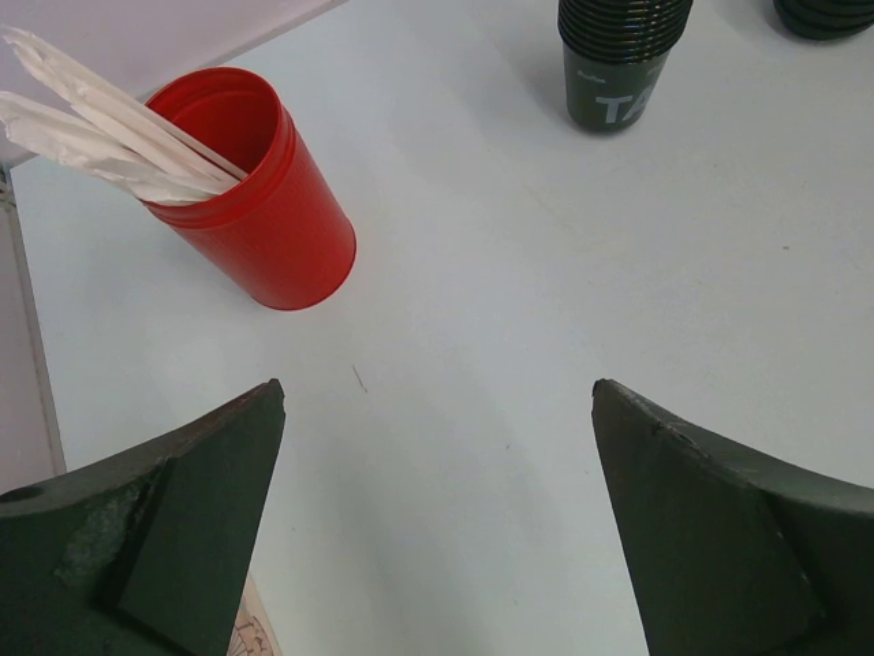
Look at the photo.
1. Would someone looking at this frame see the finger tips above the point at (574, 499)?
Yes.
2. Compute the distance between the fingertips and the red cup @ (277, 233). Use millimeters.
241mm.
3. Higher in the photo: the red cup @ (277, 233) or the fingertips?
The red cup @ (277, 233).
